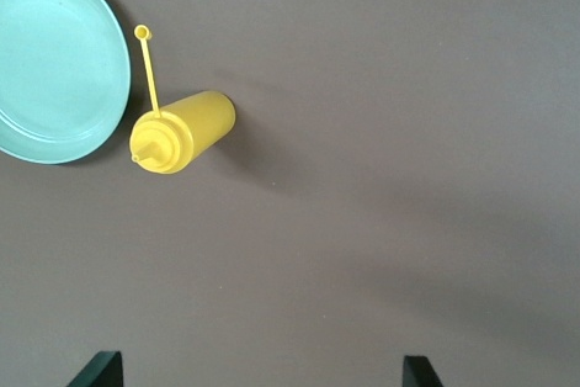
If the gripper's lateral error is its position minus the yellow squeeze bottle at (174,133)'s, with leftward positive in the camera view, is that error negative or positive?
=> negative
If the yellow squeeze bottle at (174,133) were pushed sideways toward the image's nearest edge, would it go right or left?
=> left
